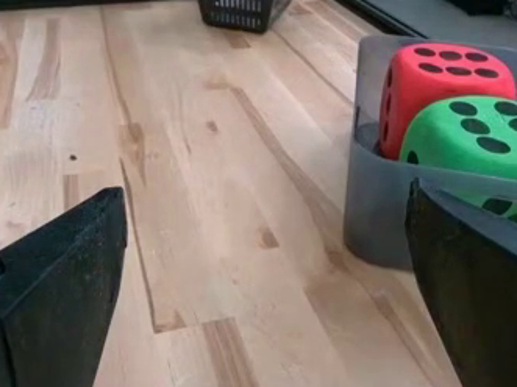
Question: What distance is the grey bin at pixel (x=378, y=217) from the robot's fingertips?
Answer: 20.6cm.

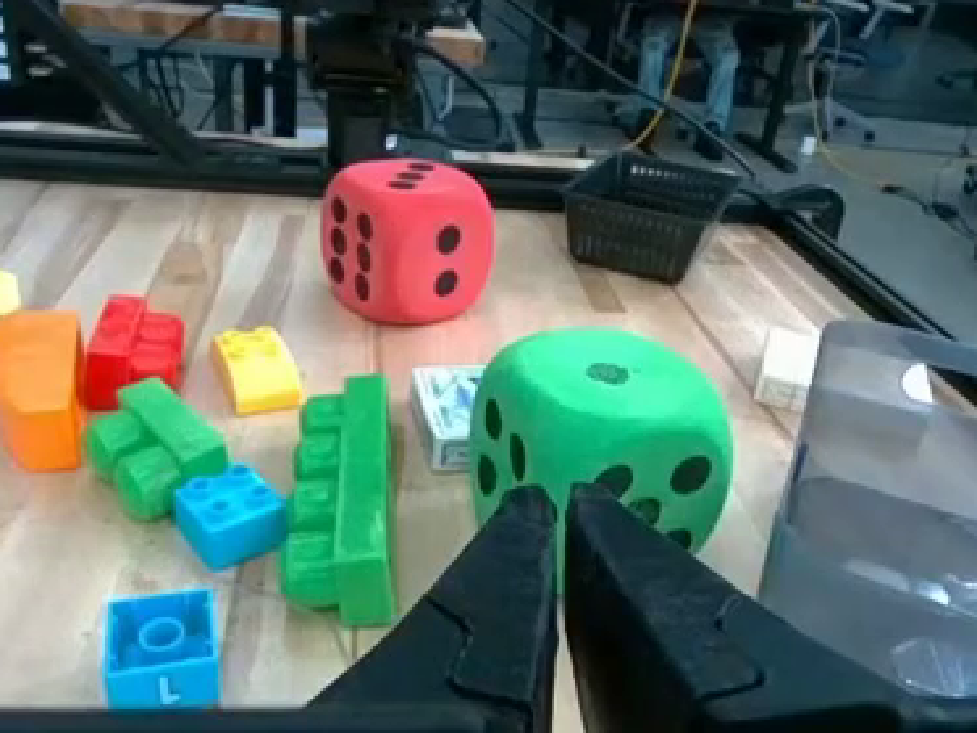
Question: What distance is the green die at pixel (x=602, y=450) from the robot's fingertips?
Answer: 18.8cm.

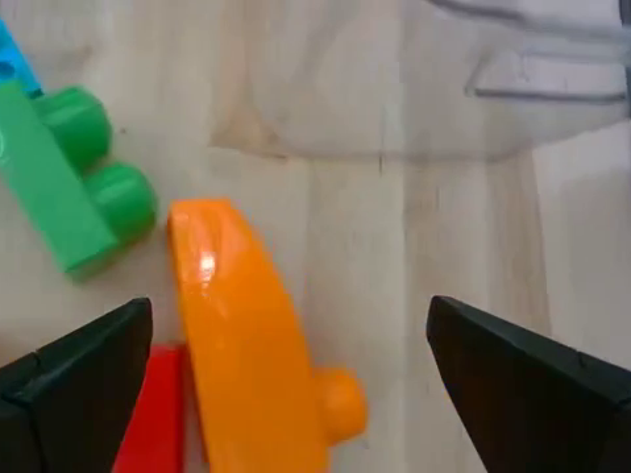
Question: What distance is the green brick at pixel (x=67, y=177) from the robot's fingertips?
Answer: 8.0cm.

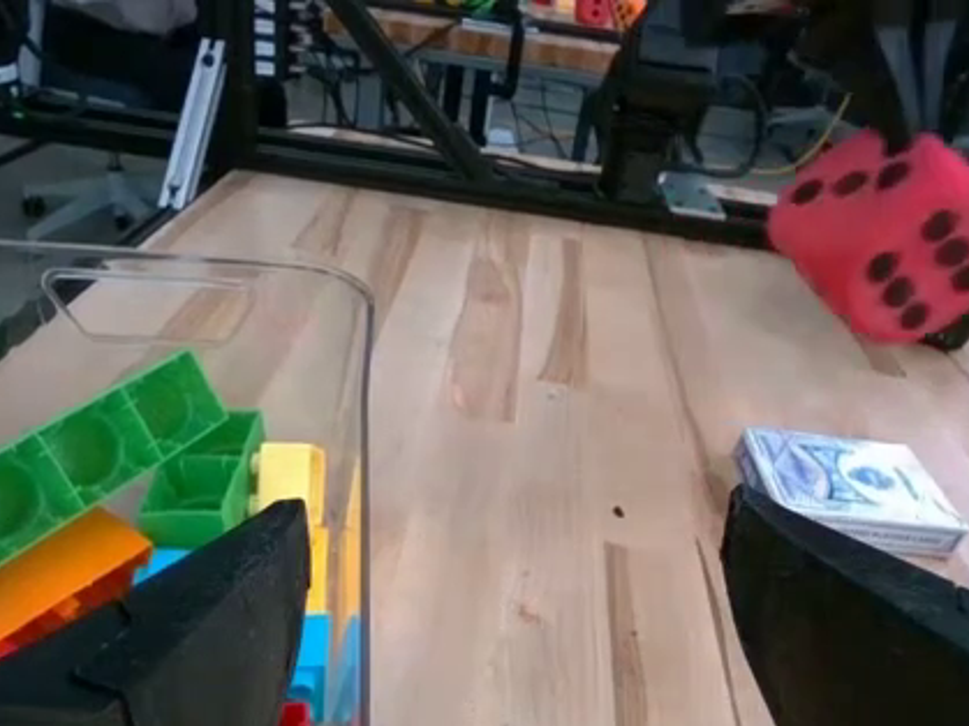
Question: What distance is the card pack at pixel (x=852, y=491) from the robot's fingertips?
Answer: 30.9cm.

